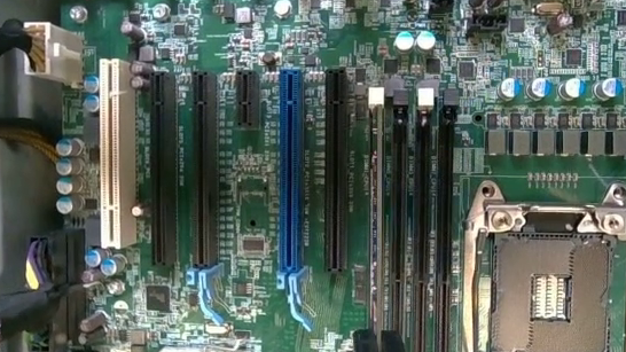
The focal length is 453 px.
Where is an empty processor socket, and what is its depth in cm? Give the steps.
Location: (552, 295)
Endpoints: (495, 296), (604, 301)
Apparent size = sqrt((604 - 495)^2 + (301 - 296)^2) = 109 px
True size ≈ 4.7 cm
Distance = focal length * true size / apparent size = 453 * 4.7 / 109 = 19.5 cm
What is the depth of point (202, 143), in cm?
20.7
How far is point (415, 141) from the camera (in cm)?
20.2
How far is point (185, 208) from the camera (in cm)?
21.5
